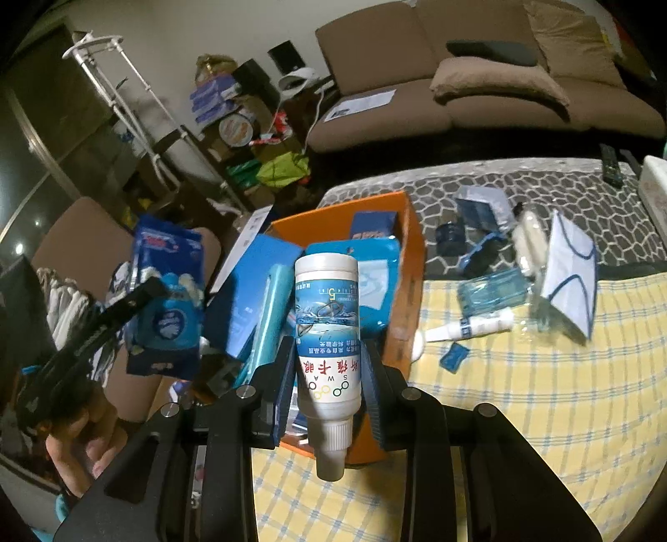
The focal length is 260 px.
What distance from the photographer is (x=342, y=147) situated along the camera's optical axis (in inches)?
37.74

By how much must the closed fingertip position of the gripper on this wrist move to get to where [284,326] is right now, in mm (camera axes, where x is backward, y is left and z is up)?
(-139, 46, -16)

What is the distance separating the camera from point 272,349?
0.836ft

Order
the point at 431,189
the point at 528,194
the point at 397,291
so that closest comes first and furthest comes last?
the point at 397,291 → the point at 528,194 → the point at 431,189

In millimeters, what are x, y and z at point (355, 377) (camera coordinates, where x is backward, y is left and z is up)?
(-110, -13, -45)

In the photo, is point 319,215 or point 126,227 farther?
point 126,227

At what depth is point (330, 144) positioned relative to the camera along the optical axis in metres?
0.97

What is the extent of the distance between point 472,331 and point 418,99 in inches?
37.39

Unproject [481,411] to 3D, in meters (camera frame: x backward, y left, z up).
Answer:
(-0.064, -0.050, -0.044)

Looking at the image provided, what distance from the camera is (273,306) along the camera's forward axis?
0.864 feet

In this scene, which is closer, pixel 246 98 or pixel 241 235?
pixel 241 235

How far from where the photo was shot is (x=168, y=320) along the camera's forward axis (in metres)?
0.20

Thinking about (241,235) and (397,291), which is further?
(241,235)

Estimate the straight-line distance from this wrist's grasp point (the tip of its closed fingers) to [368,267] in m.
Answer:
0.14

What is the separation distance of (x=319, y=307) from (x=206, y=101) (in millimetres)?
1830

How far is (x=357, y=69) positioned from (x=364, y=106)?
470mm

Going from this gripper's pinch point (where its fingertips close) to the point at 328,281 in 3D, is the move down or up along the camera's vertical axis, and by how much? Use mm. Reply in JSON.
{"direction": "up", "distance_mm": 35}

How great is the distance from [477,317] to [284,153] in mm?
1200

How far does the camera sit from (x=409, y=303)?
25.7cm

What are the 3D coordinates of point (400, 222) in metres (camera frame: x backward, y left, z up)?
(-0.312, -0.092, 0.070)

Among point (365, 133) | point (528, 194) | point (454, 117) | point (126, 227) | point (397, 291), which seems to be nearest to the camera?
point (397, 291)

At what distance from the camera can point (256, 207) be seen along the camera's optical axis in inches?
59.81

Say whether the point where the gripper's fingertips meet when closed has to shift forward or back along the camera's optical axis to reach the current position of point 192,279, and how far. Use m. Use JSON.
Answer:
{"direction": "forward", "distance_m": 0.105}

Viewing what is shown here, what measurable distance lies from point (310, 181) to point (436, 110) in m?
0.74

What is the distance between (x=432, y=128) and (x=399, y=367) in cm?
88.8

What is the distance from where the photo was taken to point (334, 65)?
1111 mm

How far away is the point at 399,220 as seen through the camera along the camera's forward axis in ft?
1.02
